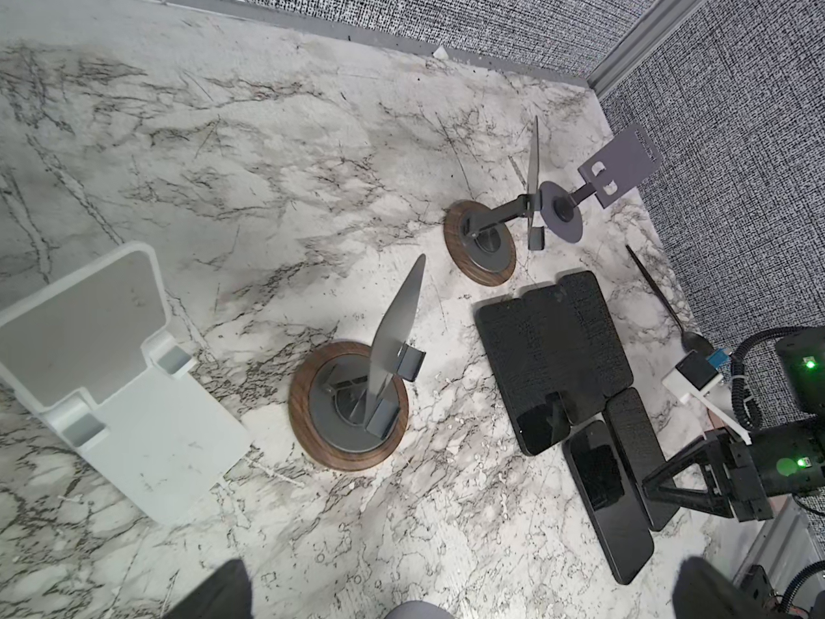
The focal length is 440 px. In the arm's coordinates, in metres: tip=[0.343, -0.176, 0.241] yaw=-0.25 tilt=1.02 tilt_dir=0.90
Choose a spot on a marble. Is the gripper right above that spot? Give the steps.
Marble: at (41, 122)
Spot straight below the gripper: (246, 562)
Error right in the image: about -0.167 m
Error up in the image: about 0.240 m
Image right, in the arm's axes = (cos(yaw), sin(yaw)) = (cos(-0.25), sin(-0.25)) = (0.969, -0.247)
Image up, in the arm's axes = (-sin(yaw), cos(yaw)) = (0.247, 0.969)
Move = error right * image right + error up * image up = -0.167 * (0.969, -0.247) + 0.240 * (0.247, 0.969) = (-0.103, 0.274) m
New position = tip + move = (0.343, -0.176) + (-0.103, 0.274) = (0.240, 0.098) m
Length of the move = sqrt((-0.103)^2 + 0.274^2) = 0.293 m
Lined up (within 0.02 m)? 0.293 >= 0.02, so no
